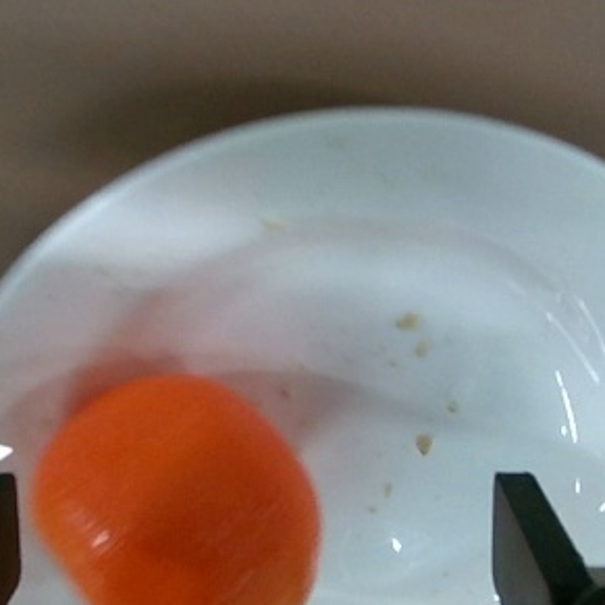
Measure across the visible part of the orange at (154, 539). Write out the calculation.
Actual span ≈ 6.2 cm
Endpoints: (80, 595), (288, 439)
Span in the image = √((288 - 80)² + (595 - 439)²) = 260 px
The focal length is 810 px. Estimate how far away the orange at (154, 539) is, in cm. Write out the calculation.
Distance from the camera = focal length · actual span / span in the image = 810 · 6.2 / 260 = 19.3 cm
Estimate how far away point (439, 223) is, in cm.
21.5
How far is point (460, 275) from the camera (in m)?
0.23
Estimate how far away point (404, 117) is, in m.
0.19
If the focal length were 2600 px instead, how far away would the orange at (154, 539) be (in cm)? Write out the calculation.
Distance from the camera = focal length · actual span / span in the image = 2600 · 6.2 / 260 = 62.0 cm
